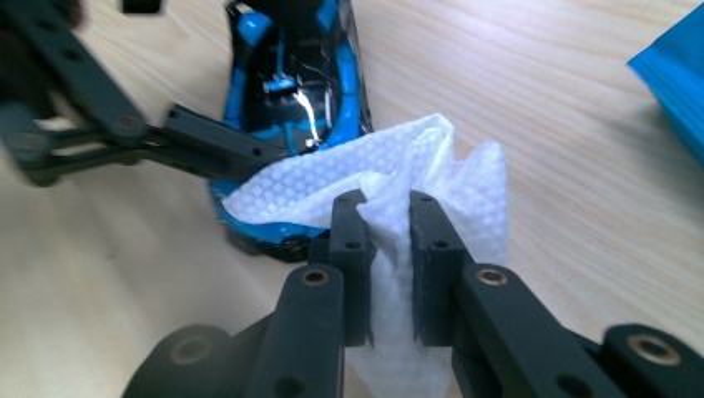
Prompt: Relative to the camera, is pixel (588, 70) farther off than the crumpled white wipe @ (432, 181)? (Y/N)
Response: Y.

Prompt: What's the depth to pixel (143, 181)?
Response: 17.9 centimeters.

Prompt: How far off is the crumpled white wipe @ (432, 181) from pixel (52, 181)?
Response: 10.5 centimeters.

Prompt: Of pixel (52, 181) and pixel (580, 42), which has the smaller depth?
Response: Pixel (52, 181).

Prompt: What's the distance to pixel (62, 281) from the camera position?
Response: 15.6 centimeters.

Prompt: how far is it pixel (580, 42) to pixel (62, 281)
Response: 26.4 centimeters.

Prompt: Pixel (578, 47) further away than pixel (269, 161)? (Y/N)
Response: Y.

